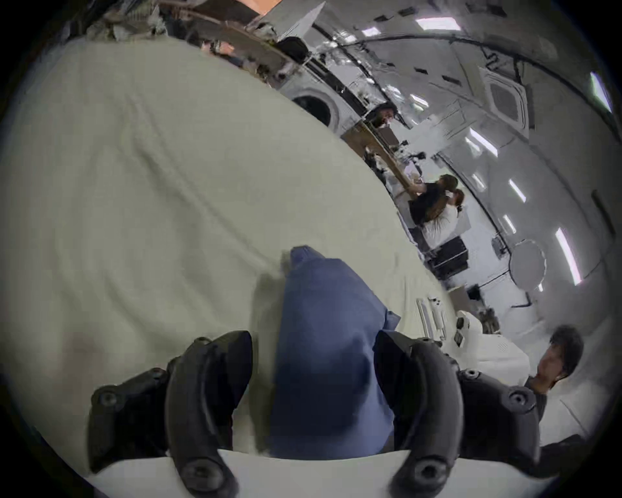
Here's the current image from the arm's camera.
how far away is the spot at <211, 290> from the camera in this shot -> It's 112 mm away.
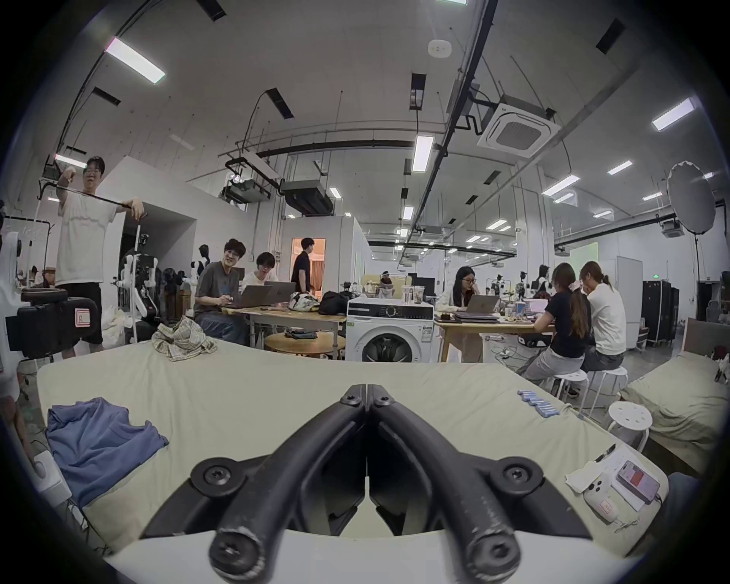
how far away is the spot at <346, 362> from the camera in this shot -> It's 1058 mm away.
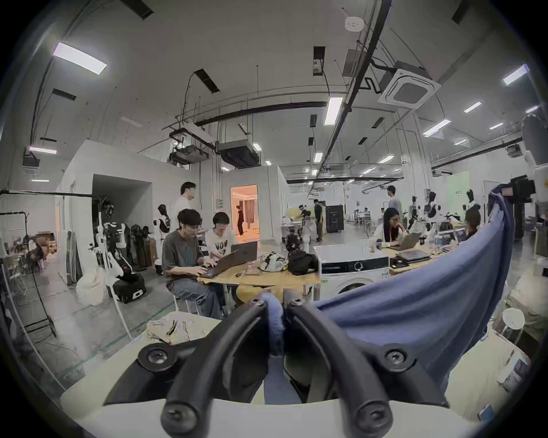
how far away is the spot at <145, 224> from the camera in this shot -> It's 3793 mm away.
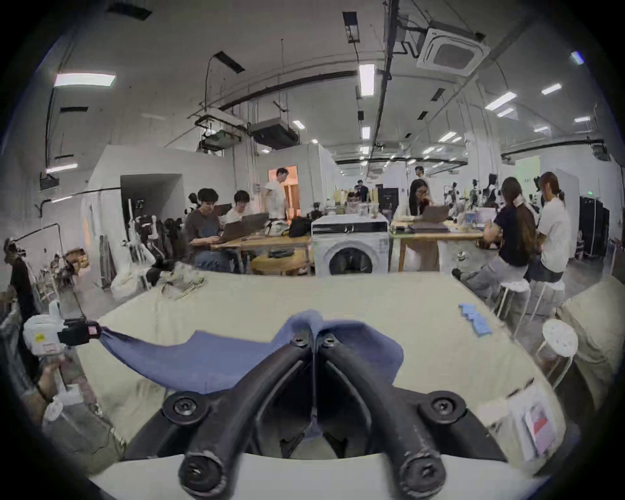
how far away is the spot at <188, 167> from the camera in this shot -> It's 4247 mm away.
